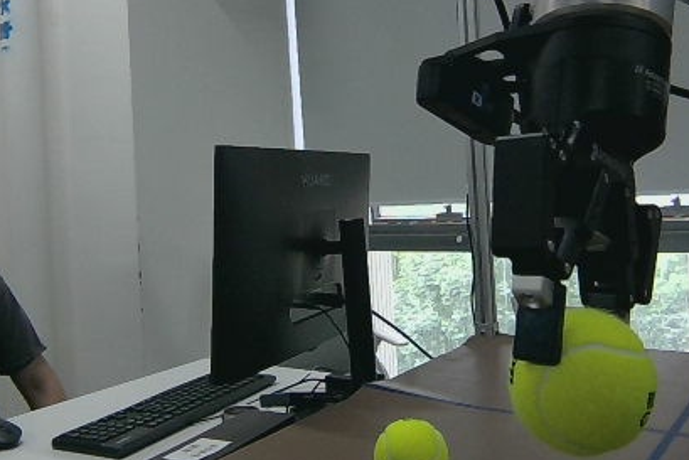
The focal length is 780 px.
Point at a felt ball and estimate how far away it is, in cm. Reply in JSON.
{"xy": [587, 405], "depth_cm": 34.3}
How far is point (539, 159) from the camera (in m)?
0.344
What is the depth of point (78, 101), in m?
2.404
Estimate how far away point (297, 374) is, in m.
1.502
